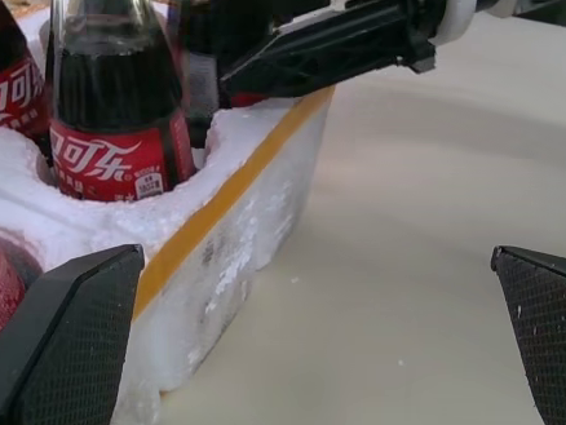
Q1. Of the surface at (82,368) and the surface at (150,212), is the latter farther from the camera? Answer in JSON.
A1. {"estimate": true}

Q2. Given 18 in, is the surface at (100,190) nearer the camera than that? Answer in JSON.
A2. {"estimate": true}

Q3. Judging from the image, how far is the surface at (100,190) from the surface at (43,330), in inches? Answer in JSON.
A3. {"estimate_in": 4.9}

Q4. Looking at this photo, what's the depth of the surface at (102,51), in inches? Answer in JSON.
A4. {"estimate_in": 6.5}

Q5. What's the camera's distance to the surface at (219,248), in inches? Answer in JSON.
A5. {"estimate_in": 8.1}

Q6. Tell me if the surface at (96,301) is nearer to the camera than 7 in. Answer in JSON.
A6. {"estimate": true}

Q7. For this image, determine the depth of the surface at (43,330). Measure in inches. Answer in JSON.
A7. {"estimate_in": 2.5}

Q8. Measure the straight-line distance from the surface at (150,212) to the surface at (82,368). Measure in inches. Answer in JSON.
A8. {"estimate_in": 4.2}

